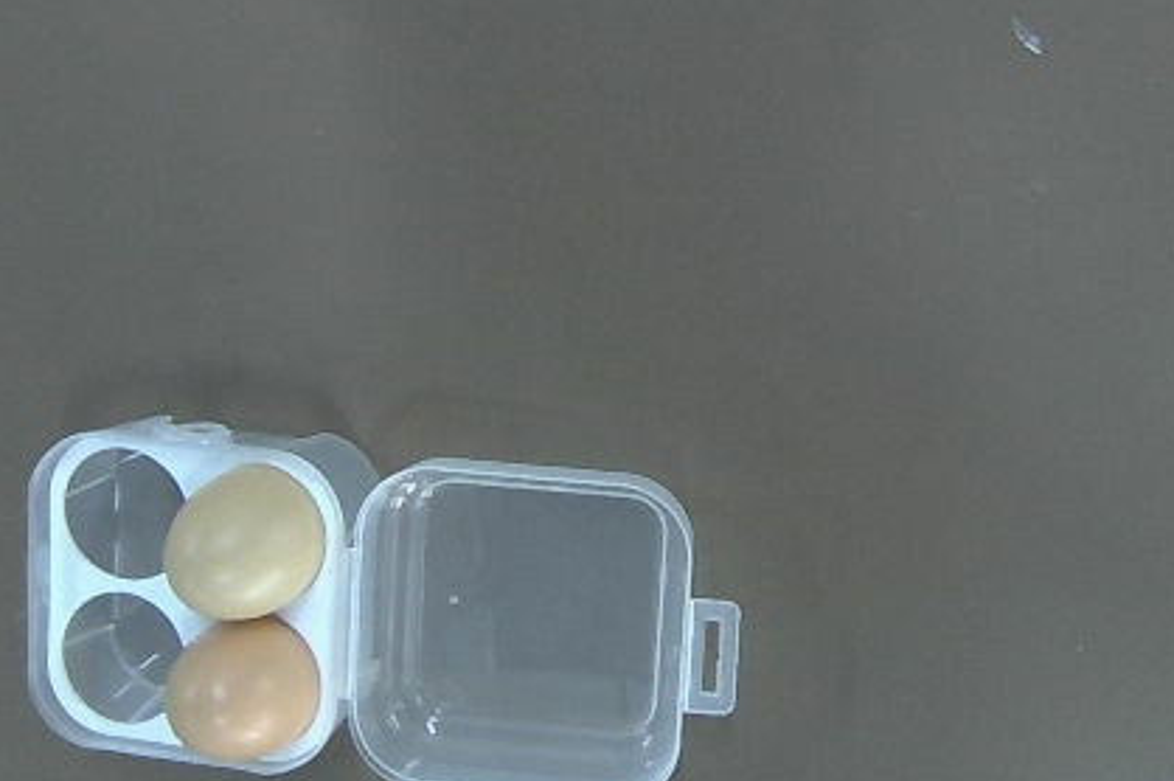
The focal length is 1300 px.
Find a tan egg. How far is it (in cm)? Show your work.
Position in the image: (248, 540)
Opposite edges: (205, 486), (283, 603)
Apparent span = sqrt((283 - 205)^2 + (603 - 486)^2) = 141 px
Actual span ≈ 4.1 cm
Depth = focal length * actual span / apparent span = 1300 * 4.1 / 141 = 37.8 cm
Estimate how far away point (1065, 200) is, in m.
0.379
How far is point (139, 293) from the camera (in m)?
0.425
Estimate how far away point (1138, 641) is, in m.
0.392
